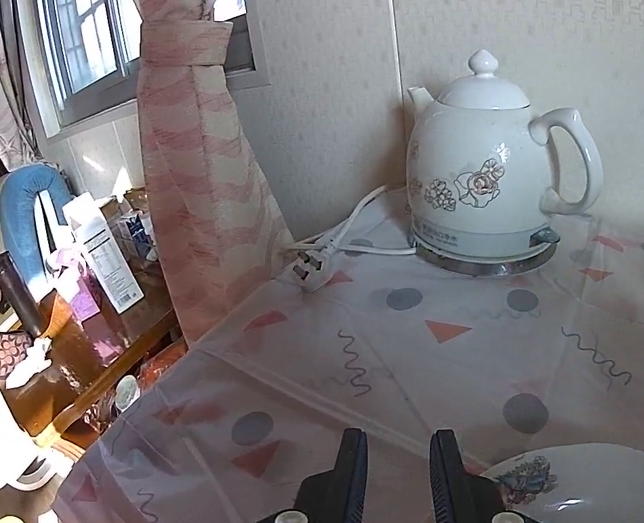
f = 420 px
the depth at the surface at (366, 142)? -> 570mm from the camera.
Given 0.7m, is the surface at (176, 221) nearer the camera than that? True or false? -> True.
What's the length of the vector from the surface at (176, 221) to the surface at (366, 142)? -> The distance is about 279mm.
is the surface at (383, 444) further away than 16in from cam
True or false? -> False.
